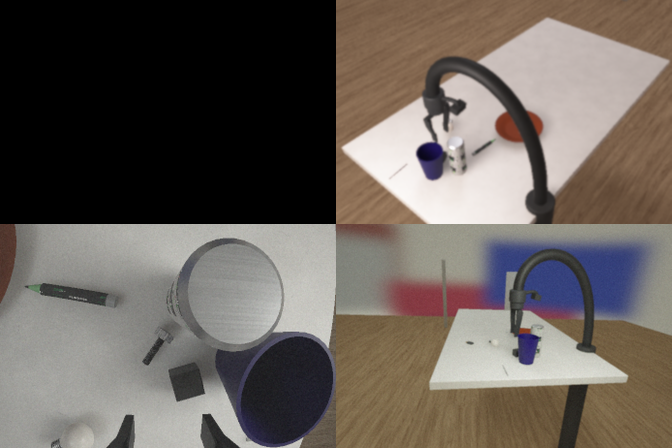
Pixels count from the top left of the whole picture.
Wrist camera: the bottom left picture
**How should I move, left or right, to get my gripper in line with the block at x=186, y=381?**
right

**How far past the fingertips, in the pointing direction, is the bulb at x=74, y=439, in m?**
0.054 m

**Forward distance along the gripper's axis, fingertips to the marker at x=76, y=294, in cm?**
7.5 cm

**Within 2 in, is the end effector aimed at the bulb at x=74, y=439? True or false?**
false

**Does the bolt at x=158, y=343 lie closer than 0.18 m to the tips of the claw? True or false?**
true

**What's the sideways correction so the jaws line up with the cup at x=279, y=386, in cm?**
11.0 cm to the right

